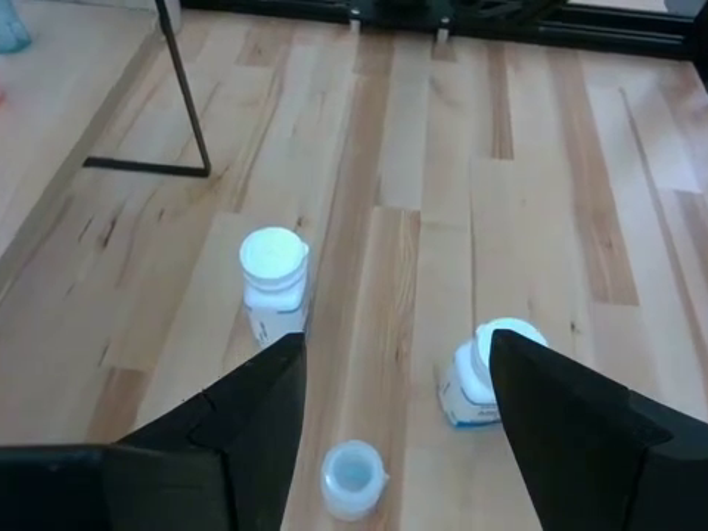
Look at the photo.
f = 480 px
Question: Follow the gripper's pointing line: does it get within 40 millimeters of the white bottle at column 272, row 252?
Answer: No

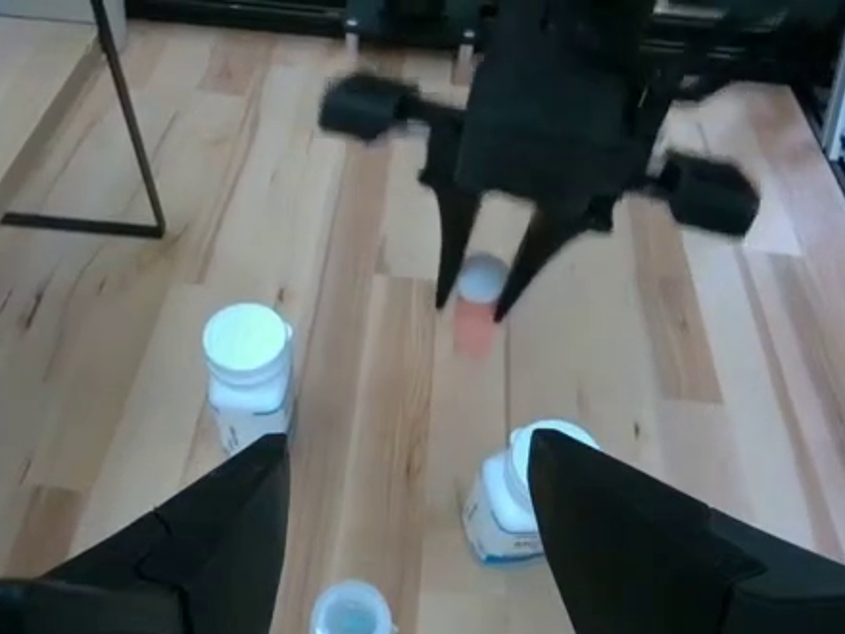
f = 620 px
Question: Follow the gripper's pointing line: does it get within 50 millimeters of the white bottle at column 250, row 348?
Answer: No

